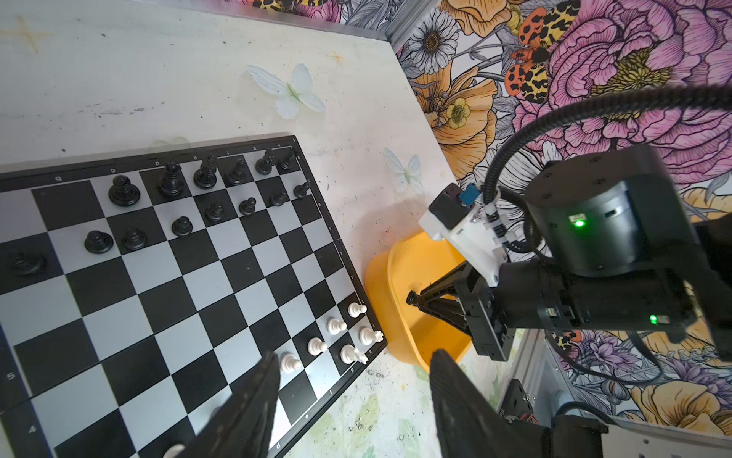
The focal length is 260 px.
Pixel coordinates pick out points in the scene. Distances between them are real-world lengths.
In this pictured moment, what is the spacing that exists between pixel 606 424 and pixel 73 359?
55.4 centimetres

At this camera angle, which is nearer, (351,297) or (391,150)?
(351,297)

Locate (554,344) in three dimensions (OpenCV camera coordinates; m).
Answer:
(0.497, 0.291, 0.647)

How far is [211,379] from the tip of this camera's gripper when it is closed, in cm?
18.9

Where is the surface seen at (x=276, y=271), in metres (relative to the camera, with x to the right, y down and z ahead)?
(-0.086, 0.051, 0.277)

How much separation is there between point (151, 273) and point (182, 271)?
21 mm

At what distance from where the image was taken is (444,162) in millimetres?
599

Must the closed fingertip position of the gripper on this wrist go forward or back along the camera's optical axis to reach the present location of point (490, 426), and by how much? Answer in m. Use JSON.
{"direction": "back", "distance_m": 0.031}

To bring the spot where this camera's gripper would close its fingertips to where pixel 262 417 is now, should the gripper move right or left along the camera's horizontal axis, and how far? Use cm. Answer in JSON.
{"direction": "left", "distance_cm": 2.5}

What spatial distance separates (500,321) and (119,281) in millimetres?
323

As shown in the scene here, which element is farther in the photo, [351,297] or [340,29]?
[340,29]

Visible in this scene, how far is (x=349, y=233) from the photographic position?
1.219ft

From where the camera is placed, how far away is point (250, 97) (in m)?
0.342

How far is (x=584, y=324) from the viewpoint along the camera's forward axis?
0.653ft

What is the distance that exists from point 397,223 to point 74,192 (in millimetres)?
379

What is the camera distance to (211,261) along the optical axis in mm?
244

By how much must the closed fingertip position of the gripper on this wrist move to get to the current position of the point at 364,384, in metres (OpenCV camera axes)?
(0.010, 0.138, 0.223)

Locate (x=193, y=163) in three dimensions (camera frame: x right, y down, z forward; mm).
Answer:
(-165, -54, 261)

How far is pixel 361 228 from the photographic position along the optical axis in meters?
0.390

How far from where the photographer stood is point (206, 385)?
0.215 m

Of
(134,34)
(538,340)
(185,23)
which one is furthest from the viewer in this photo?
(538,340)

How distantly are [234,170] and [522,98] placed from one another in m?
0.578

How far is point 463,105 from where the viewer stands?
0.616 meters

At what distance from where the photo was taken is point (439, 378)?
3.43 inches

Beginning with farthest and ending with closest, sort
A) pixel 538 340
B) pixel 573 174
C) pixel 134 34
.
pixel 538 340
pixel 134 34
pixel 573 174

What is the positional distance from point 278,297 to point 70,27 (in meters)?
0.316

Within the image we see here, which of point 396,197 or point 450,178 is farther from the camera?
point 450,178
